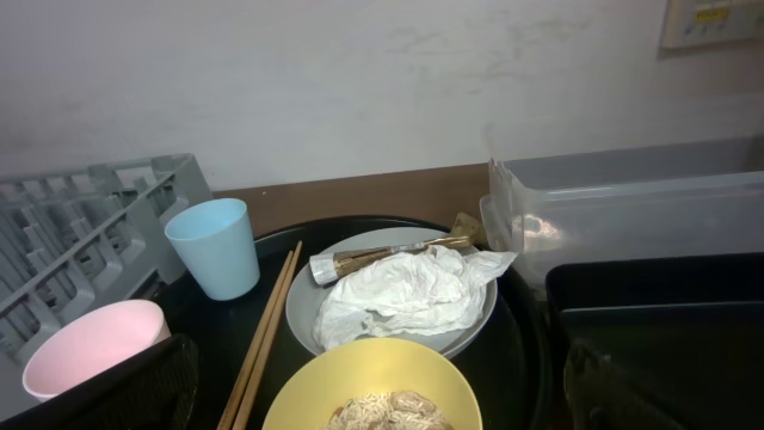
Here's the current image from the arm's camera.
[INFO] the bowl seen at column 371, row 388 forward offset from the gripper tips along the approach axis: 4in
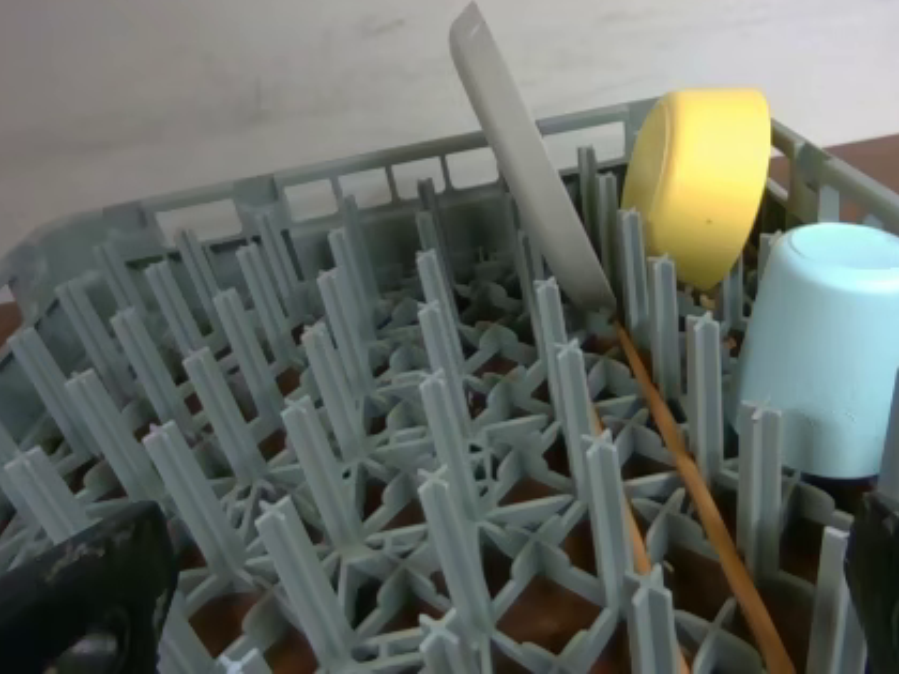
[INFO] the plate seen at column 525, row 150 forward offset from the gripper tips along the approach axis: 10in
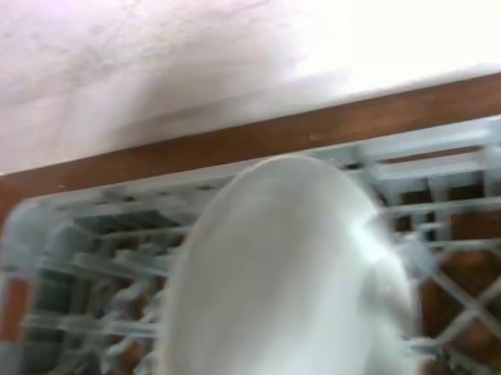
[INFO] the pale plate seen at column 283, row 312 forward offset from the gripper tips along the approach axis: 4in
